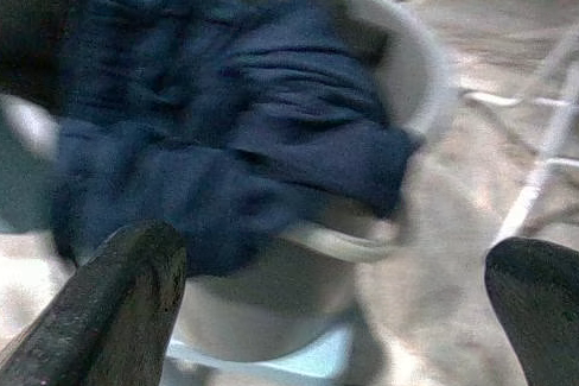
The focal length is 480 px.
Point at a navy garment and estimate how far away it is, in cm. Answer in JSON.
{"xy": [220, 112], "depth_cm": 29.2}
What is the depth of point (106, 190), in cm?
23.0
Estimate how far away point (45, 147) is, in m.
0.257
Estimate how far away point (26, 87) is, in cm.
27.3
